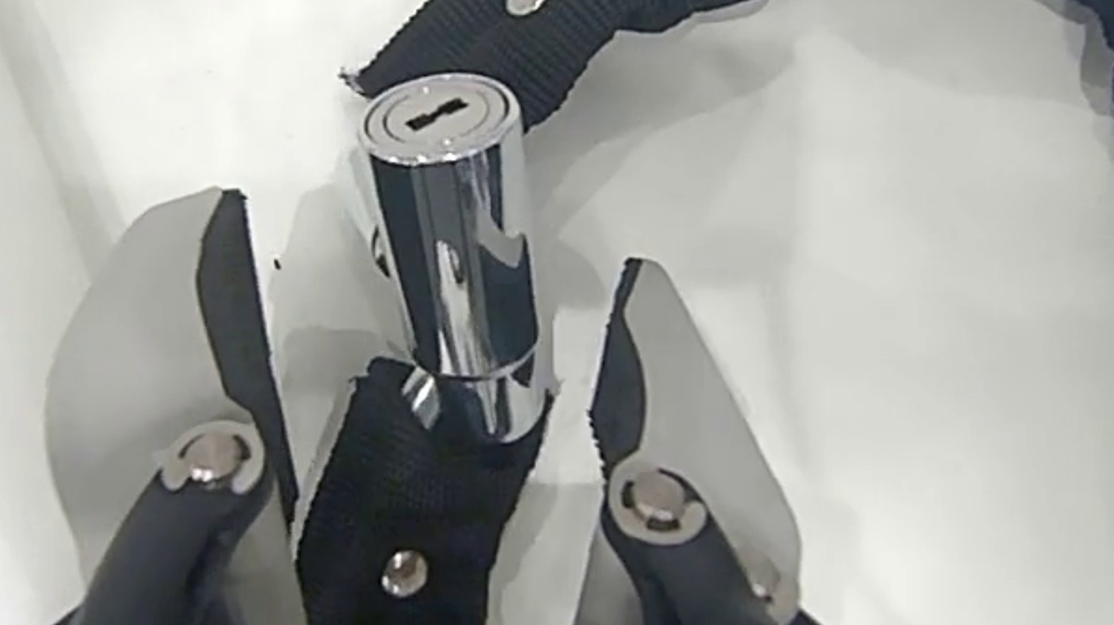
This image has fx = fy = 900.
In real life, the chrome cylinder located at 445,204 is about 2 inches long.
